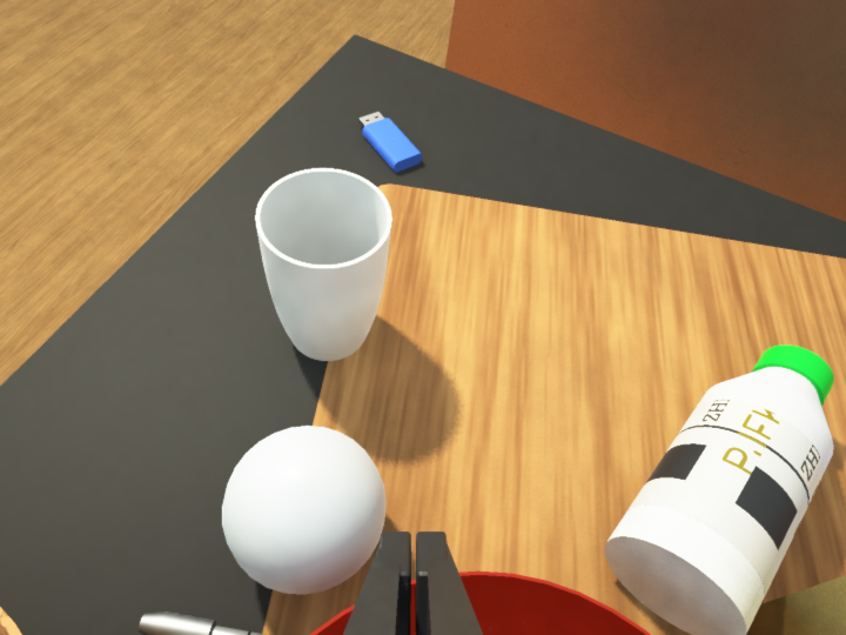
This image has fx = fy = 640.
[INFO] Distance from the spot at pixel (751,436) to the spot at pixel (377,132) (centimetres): 25.4 cm
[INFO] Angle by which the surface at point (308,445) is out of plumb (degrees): 62 deg
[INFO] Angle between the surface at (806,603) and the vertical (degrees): 0 deg
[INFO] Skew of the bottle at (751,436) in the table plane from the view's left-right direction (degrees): 50 deg
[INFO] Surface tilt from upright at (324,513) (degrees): 66 deg
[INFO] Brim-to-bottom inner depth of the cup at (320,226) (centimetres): 7.5 cm
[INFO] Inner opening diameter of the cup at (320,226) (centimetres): 4.7 cm
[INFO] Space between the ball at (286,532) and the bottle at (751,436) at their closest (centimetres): 8.3 cm
